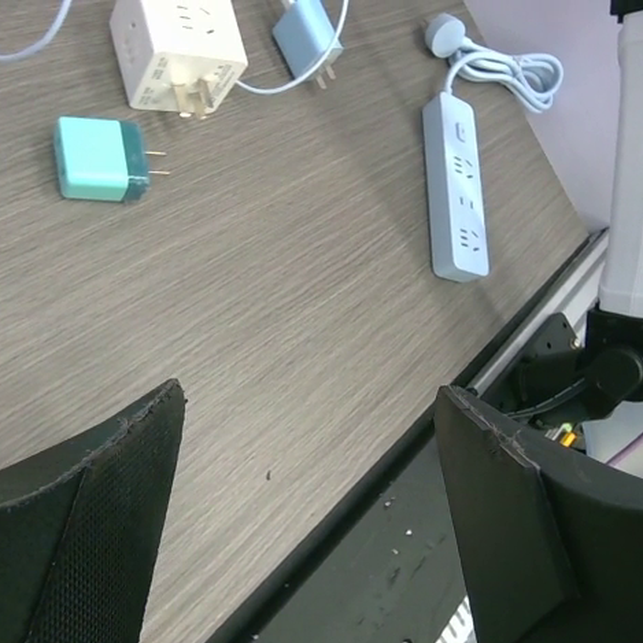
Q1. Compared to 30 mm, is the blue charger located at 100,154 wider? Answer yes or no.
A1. Yes.

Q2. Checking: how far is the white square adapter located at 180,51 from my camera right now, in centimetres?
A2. The depth is 29.9 cm.

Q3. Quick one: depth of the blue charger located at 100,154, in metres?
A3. Maybe 0.293 m.

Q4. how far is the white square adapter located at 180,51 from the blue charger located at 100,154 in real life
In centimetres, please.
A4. Around 7.3 cm, point to point.

